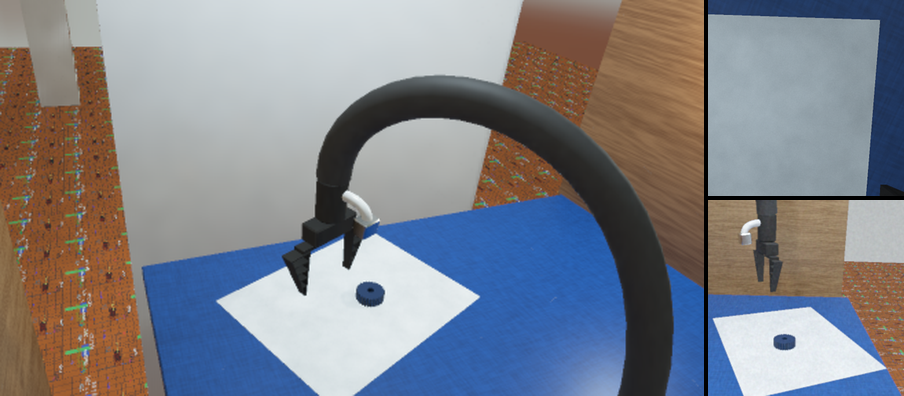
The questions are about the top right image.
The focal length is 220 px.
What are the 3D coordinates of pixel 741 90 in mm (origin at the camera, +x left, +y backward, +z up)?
(59, -192, 7)

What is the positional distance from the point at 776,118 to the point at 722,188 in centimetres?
8.4

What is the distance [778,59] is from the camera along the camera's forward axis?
0.20m

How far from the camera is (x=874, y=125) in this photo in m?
0.21

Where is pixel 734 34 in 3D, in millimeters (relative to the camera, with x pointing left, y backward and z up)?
(63, -189, 57)

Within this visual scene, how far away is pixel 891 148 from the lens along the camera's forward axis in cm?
21.5

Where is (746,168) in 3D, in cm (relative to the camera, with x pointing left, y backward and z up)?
(5.6, -19.4, -6.6)

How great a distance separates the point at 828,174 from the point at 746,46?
140mm

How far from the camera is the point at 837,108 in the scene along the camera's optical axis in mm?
206

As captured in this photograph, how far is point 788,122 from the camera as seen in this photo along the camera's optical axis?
19.9 centimetres

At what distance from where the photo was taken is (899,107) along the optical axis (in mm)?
215

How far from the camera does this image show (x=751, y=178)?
19.5 cm

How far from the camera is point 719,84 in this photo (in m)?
0.19

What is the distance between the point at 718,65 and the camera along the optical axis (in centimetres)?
18.8
